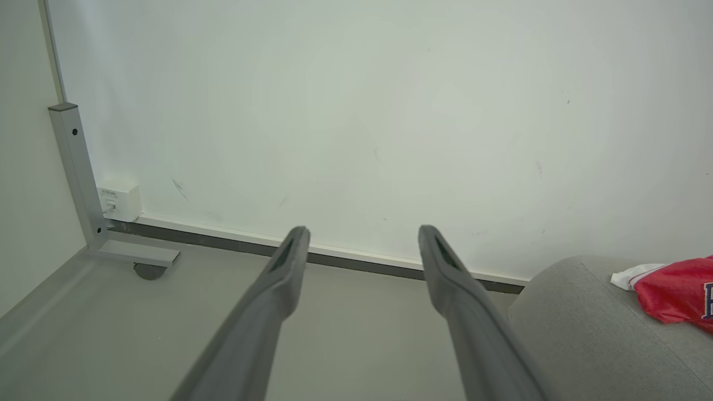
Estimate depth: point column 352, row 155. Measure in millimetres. 662 mm or so.
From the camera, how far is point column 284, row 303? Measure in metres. I'd say 0.081 m.
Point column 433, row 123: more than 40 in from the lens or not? no
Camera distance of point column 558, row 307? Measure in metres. Around 0.535 m.
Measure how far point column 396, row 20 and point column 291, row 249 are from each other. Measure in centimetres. Somewhere around 59.4 cm.
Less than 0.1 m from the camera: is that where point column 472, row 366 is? yes
